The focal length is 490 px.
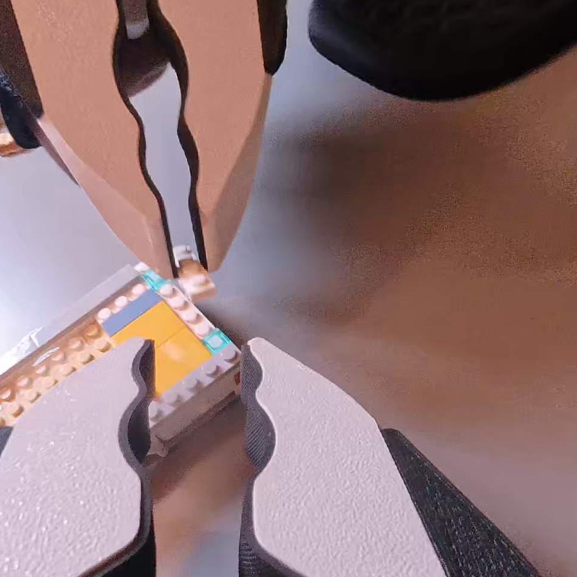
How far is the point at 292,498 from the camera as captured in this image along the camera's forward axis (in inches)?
2.97

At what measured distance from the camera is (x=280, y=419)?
3.70 inches

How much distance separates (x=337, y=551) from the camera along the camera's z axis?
0.07 meters

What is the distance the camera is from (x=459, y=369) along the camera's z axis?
0.601 ft

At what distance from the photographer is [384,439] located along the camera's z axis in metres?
0.09

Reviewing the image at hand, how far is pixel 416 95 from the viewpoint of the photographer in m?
0.27

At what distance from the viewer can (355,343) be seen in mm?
192
